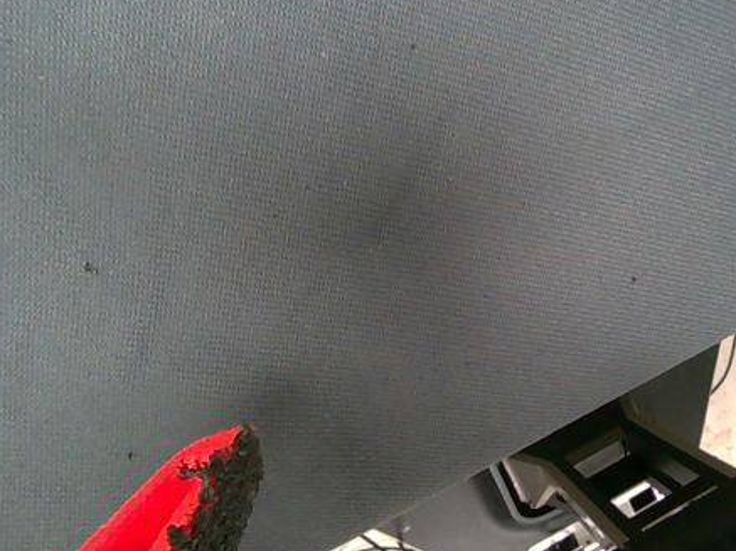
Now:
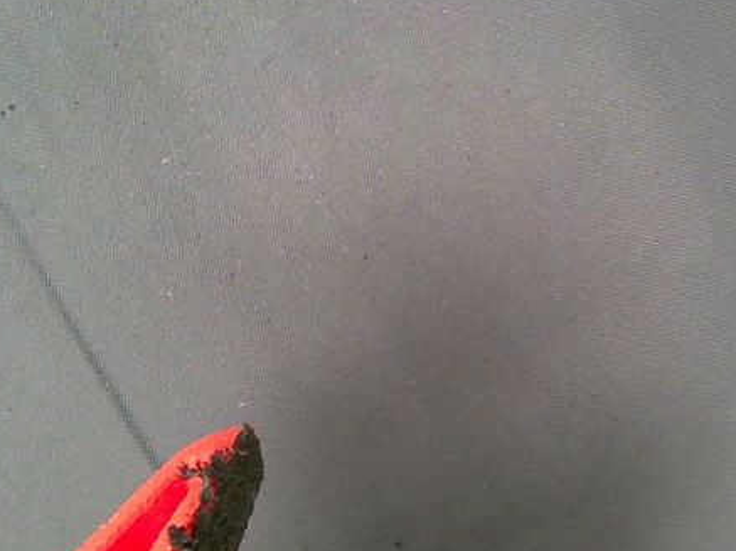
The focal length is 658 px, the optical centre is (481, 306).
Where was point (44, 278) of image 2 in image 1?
out of view
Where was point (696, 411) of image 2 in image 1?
[569, 95]
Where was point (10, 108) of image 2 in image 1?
out of view
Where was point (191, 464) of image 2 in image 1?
on the gripper
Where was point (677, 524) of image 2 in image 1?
[535, 263]
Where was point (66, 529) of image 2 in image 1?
out of view
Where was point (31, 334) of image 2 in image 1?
out of view
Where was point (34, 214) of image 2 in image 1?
out of view
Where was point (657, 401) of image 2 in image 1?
[513, 72]
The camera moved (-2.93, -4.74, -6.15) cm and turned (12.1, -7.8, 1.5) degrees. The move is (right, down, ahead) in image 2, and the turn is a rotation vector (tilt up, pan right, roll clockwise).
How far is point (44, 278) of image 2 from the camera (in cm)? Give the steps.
In image 1: out of view, so can't triangulate
Depth: about 16.2 cm
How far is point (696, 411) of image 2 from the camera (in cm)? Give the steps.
In image 1: (569, 95)
Lens distortion: small
Without the rotation = (569, 95) rotated by (-12.1, 7.8, -1.5) degrees = (653, 234)
Disparity in y = 234 - 411 = -177 px
Pixels from centre = 234 - 306 = -72 px
Depth = (focal length * move down - pixels from centre * move ahead) / disparity = (658 * (-4.74) - (-72) * (-6.15)) / (-177) = (-3118.92 - 442.8) / (-177) = -3561.72 / (-177) = 20.1 cm
